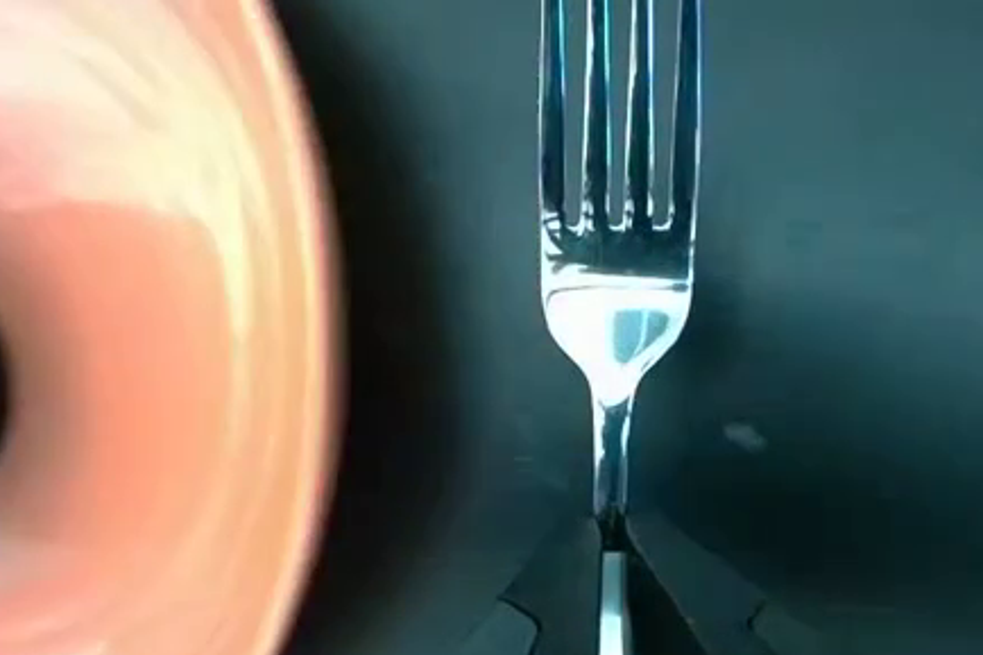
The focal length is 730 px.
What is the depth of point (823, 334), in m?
0.130
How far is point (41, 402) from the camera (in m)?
0.170
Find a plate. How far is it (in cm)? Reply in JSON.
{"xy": [75, 137], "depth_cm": 16.2}
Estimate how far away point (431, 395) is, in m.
0.147
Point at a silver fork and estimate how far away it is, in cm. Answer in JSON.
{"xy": [614, 264], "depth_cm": 11.5}
